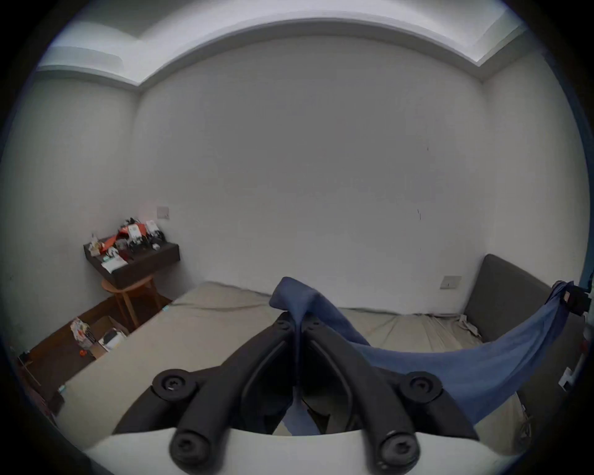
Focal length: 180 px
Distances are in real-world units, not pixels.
The vector from the spot at (205,347) to the spot at (417,318) has a length of 48.0 in.
Of the spot at (417,318) and the spot at (149,215), the one with the larger depth is the spot at (149,215).
Looking through the camera, the spot at (392,107) is about 27.4 in away.
In this image, the depth of the spot at (205,347) is roughly 24.2 in.
The spot at (149,215) and the spot at (243,250) sit about 39.9 in from each other.
The estimated distance from the spot at (392,107) to the spot at (355,325) is 48.4 in.
